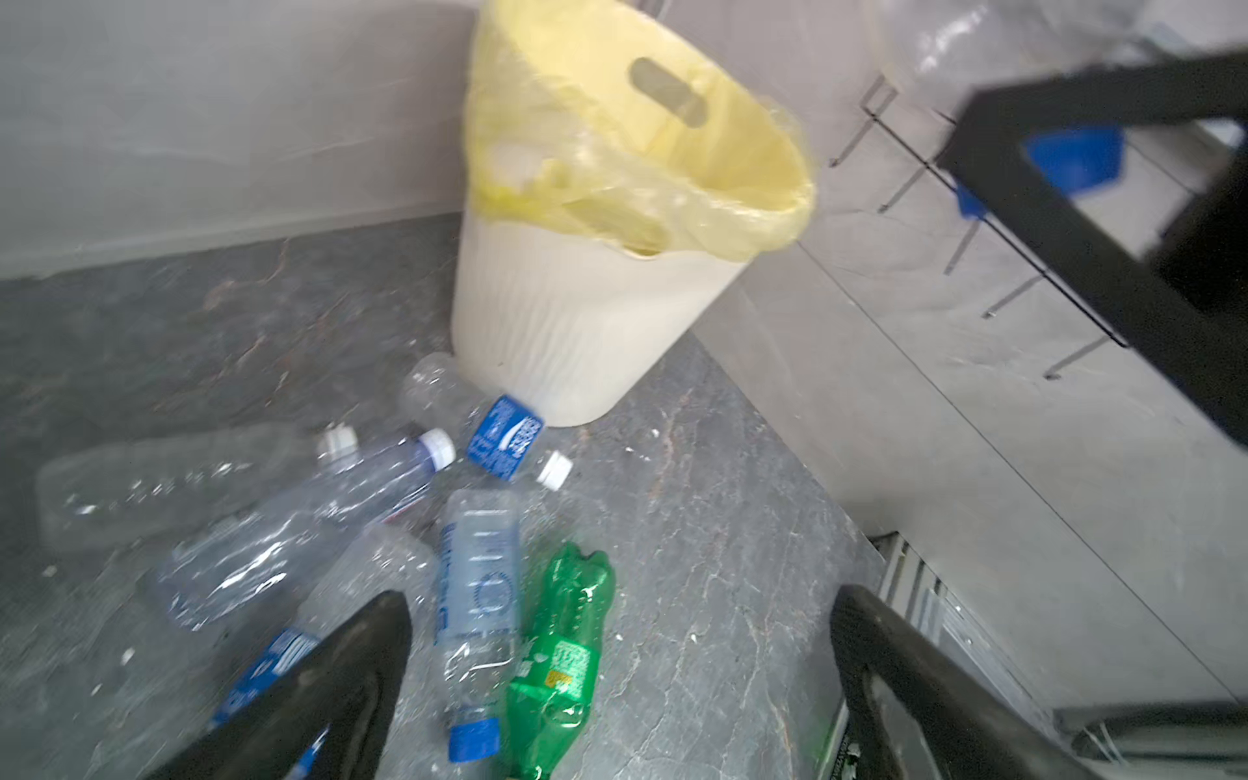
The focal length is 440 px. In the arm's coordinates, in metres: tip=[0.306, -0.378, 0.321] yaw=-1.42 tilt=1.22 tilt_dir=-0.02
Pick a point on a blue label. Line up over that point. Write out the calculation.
Blue label: pixel (509, 429)
Where the gripper would land: (437, 731)
Error right in the image ~ 0.002 m
Error up in the image ~ 0.192 m
Image right, in the arm's axes = (cos(yaw), sin(yaw)) = (cos(-1.42), sin(-1.42)) = (0.150, -0.989)
Image up, in the arm's axes = (-sin(yaw), cos(yaw)) = (0.989, 0.150)
Move = error right * image right + error up * image up = 0.002 * (0.150, -0.989) + 0.192 * (0.989, 0.150) = (0.190, 0.027) m
New position = tip + move = (0.306, -0.378) + (0.190, 0.027) = (0.496, -0.351) m
Distance to move = sqrt(0.190**2 + 0.027**2) = 0.192 m
Lined up already (within 0.02 m)? 0.192 >= 0.02, so no
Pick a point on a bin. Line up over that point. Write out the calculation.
Bin: pixel (639, 177)
Where the gripper would land: (437, 731)
Error right in the image ~ 0.015 m
Error up in the image ~ 0.204 m
Image right, in the arm's axes = (cos(yaw), sin(yaw)) = (cos(-1.42), sin(-1.42)) = (0.150, -0.989)
Image up, in the arm's axes = (-sin(yaw), cos(yaw)) = (0.989, 0.150)
Move = error right * image right + error up * image up = 0.015 * (0.150, -0.989) + 0.204 * (0.989, 0.150) = (0.204, 0.016) m
New position = tip + move = (0.306, -0.378) + (0.204, 0.016) = (0.510, -0.362) m
Distance to move = sqrt(0.204**2 + 0.016**2) = 0.205 m
Lined up already (within 0.02 m)? 0.205 >= 0.02, so no
